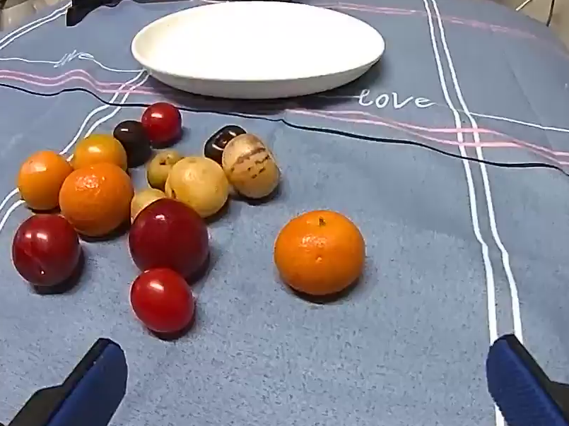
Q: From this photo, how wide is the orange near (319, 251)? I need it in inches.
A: 1.7 inches, roughly.
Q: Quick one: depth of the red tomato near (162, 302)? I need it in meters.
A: 0.182 meters, roughly.
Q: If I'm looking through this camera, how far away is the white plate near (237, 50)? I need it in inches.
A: Around 17.5 inches.
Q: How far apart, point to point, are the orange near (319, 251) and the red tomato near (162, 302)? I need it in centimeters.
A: Around 7.5 centimeters, point to point.
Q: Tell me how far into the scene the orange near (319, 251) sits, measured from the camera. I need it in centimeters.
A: Approximately 20.0 centimeters.
